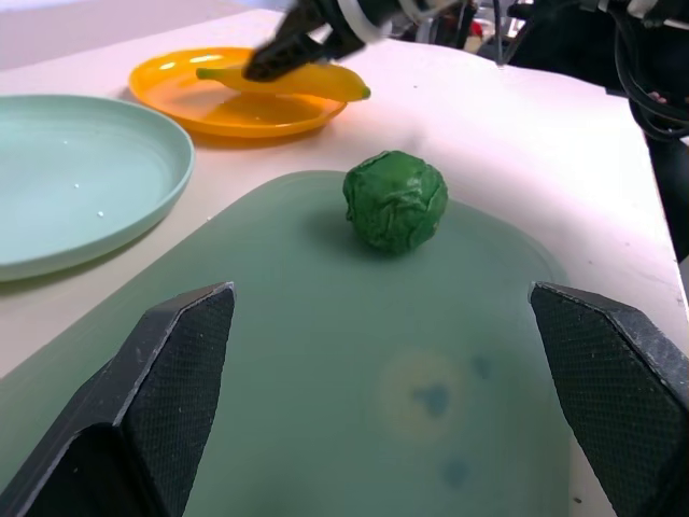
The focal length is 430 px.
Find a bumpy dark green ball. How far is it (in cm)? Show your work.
Position in the image: (395, 193)
Edge pixels: (352, 223), (442, 178)
Apparent size = √((442 − 352)² + (223 − 178)²) = 101 px
Actual size ≈ 5.5 cm
Depth = focal length × actual size ÷ apparent size = 430 × 5.5 ÷ 101 = 23.4 cm
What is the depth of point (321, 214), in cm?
27.5
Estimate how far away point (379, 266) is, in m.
0.240
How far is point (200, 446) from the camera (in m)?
0.077
